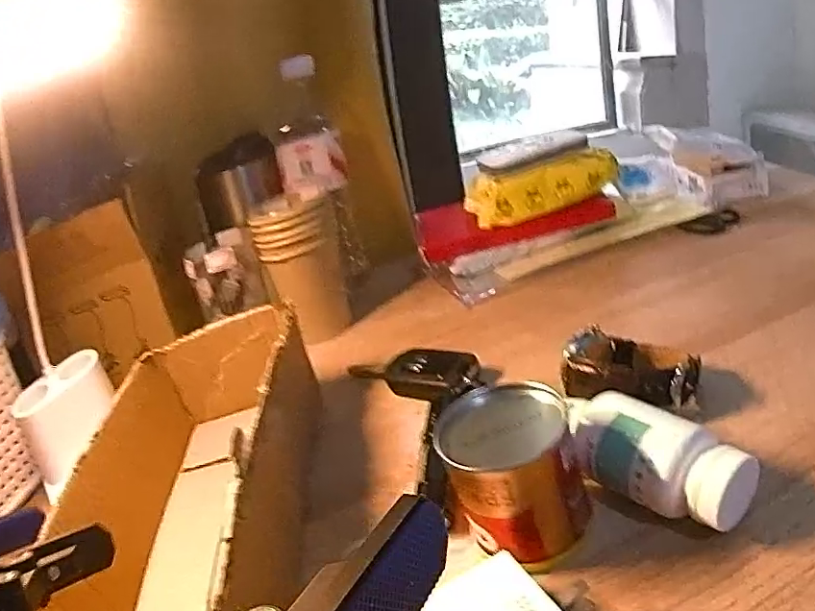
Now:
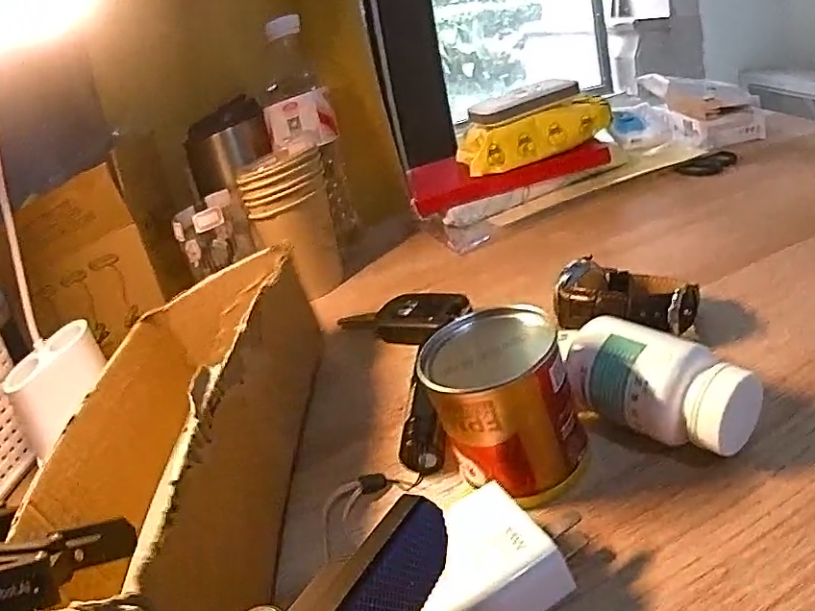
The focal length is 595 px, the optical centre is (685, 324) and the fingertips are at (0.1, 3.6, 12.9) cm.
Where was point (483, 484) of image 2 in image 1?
[496, 551]
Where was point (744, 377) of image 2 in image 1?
[742, 460]
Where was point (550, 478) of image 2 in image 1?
[558, 546]
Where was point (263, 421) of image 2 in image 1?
[278, 476]
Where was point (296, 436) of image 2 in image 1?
[306, 488]
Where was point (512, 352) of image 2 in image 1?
[526, 431]
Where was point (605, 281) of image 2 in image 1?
[610, 351]
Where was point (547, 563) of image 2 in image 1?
out of view
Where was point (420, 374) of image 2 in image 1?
[435, 442]
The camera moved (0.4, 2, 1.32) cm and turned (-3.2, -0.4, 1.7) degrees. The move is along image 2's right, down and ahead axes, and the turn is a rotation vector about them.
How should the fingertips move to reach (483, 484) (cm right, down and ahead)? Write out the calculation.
Match in image 1: (496, 551)
Lens distortion: too large to triangulate
Depth: about 21.6 cm
Right of the camera: about -7.8 cm
Down from the camera: about 6.2 cm
From the fingertips = (right, down, depth) - fingertips = (-7.8, 6.2, 21.6) - (0.1, 3.6, 12.9) = (-7.9, 2.6, 8.7) cm
Between the fingers? no
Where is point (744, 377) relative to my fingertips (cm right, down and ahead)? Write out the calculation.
Match in image 1: (742, 460)
Lens distortion: small
Corrected for the turn = (742, 460) rotated by (3.2, 0.4, -1.7) degrees = (749, 424)
Parallax in y = 424 - 377 = 47 px
Pixels from centre = 424 - 324 = 100 px
Depth = (focal length * move down - pixels from centre * move ahead) / parallax = (595 * 2 - 100 * 1.32) / 47 = (1190 - 132) / 47 = 1058 / 47 = 22.5 cm
Right of the camera = (x - centre x) * depth / focal length = (744 - 685) * 22.5 / 595 = 2.2 cm
Down from the camera = (y - centre y) * depth / focal length = (377 - 324) * 22.5 / 595 = 2.0 cm
From the fingertips = (right, down, depth) - fingertips = (2.2, 2.0, 22.5) - (0.1, 3.6, 12.9) = (2.1, -1.6, 9.6) cm
Between the fingers? no
